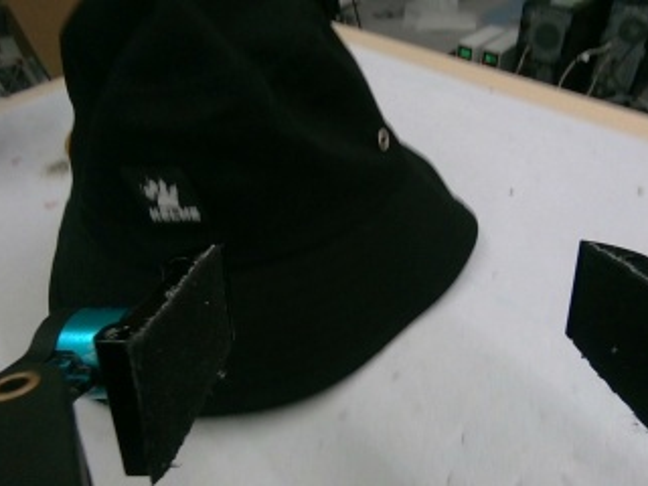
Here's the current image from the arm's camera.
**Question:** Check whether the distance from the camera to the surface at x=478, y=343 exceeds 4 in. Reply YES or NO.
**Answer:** YES

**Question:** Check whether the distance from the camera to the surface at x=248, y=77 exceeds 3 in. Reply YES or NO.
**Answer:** YES

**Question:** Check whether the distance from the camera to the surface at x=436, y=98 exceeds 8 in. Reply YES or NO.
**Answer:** YES

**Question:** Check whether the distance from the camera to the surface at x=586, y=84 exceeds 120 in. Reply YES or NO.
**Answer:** NO

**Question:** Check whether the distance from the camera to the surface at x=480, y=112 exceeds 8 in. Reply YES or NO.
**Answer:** YES

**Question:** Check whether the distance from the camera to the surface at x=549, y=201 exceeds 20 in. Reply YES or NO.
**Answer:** NO

